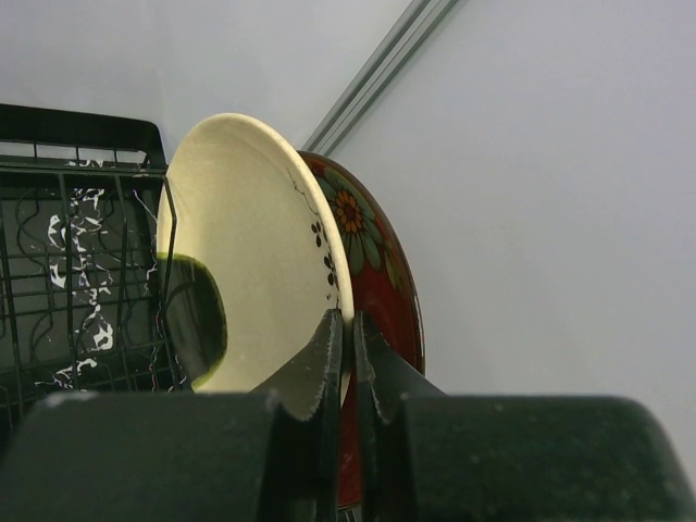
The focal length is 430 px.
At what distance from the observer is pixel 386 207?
497mm

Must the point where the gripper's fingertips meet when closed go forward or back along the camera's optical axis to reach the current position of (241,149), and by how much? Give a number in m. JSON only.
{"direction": "forward", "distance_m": 0.023}

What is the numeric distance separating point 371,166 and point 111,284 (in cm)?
31.1

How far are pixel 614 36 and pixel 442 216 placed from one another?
202 millimetres

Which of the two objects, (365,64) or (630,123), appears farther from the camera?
(365,64)

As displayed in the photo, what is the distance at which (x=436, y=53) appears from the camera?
1.390 ft

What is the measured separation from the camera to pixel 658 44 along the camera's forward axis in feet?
0.94

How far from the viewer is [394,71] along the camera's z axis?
0.46m

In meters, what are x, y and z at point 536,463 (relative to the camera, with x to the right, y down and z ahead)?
(0.013, 0.014, 0.030)

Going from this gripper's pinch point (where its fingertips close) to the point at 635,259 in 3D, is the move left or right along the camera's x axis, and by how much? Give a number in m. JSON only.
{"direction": "right", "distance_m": 0.210}

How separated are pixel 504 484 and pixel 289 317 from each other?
156 millimetres

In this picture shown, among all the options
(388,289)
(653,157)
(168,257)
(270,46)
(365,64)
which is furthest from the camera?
(365,64)

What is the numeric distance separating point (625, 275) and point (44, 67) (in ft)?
1.63

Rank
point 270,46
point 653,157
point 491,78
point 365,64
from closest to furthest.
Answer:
1. point 653,157
2. point 491,78
3. point 270,46
4. point 365,64

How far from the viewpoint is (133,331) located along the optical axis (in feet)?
1.39

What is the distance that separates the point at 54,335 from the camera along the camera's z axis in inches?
14.98

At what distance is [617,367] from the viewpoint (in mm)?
326

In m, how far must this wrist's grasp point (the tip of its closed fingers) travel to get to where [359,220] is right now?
0.04

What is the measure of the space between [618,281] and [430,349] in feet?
0.66

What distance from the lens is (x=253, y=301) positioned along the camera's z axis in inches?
7.80

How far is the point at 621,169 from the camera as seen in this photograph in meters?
0.31

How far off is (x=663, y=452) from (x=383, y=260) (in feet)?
0.40

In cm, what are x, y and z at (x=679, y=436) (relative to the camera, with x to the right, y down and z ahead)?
(23.2, 12.2, 29.9)

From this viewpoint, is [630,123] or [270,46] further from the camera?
[270,46]

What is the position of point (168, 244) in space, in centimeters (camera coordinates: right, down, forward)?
(-9.4, -1.1, 21.6)

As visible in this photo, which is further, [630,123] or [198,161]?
[630,123]

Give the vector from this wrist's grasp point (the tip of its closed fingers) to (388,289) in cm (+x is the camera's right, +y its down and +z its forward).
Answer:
(1.5, -1.1, 0.3)
